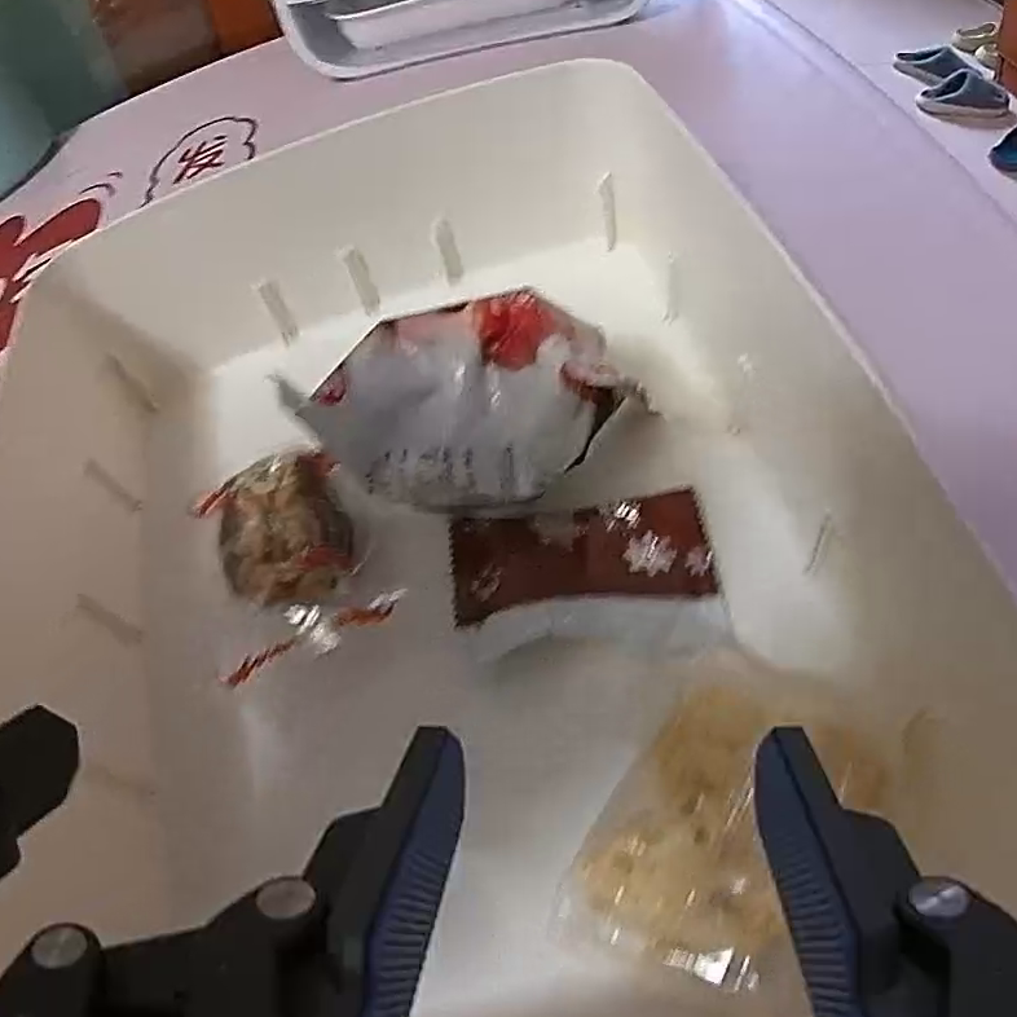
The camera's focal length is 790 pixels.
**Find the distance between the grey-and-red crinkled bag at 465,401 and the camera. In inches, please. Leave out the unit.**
8.2

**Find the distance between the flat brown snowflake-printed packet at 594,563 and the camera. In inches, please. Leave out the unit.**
9.1

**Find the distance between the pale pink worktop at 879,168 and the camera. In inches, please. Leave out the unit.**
13.5

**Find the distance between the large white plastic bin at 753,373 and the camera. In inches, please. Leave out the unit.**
9.2

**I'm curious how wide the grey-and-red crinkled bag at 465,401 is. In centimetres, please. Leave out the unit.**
8.2

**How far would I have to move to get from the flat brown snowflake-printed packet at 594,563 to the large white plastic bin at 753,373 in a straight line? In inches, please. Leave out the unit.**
3.0

